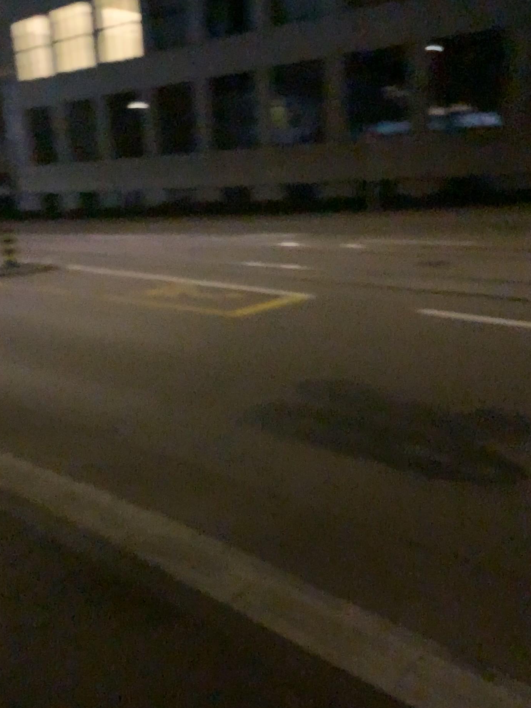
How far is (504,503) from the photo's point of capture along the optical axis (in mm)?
3208

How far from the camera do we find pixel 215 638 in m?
2.24

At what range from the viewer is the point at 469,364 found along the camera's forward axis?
479cm

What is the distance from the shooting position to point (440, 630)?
2.32m

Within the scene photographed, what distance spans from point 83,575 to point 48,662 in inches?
19.8

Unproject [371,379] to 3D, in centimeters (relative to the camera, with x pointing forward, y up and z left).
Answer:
(471, -19, -81)

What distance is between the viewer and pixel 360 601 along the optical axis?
99.7 inches

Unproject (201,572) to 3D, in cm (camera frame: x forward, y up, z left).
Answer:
(260, -91, 27)

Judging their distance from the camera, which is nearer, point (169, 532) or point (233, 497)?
point (169, 532)

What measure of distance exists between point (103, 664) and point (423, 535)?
1536 mm

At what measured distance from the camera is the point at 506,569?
273 centimetres

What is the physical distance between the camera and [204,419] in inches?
178

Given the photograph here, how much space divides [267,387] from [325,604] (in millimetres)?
2509

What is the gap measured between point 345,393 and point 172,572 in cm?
229

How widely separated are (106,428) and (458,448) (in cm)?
240

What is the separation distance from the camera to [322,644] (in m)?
2.17

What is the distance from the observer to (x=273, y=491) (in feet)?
11.3

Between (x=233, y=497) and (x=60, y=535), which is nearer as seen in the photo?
(x=60, y=535)

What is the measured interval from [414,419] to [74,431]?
7.68ft

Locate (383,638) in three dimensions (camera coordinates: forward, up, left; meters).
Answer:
(2.21, -1.01, -0.42)
